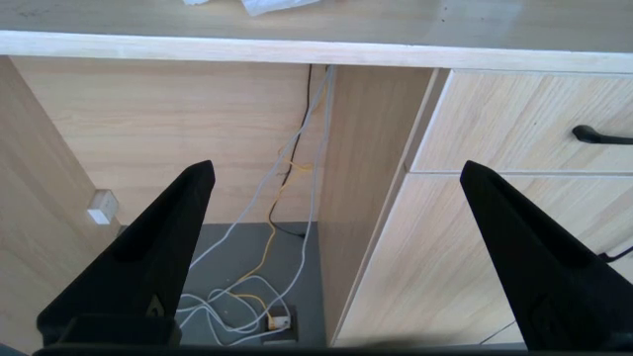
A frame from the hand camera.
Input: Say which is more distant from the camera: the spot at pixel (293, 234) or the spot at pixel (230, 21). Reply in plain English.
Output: It's the spot at pixel (293, 234).
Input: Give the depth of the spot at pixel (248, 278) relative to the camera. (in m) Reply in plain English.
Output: Roughly 1.079m.
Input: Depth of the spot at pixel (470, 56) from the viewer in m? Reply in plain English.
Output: Depth: 0.270m.
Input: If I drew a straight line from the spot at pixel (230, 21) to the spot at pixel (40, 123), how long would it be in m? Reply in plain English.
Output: Around 0.809m, point to point.
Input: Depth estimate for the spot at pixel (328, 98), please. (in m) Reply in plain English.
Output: The depth is 0.795m.
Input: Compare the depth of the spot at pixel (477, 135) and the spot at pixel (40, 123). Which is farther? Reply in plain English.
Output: The spot at pixel (40, 123) is further.
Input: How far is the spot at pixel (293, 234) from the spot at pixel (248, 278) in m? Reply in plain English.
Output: Just about 0.212m.
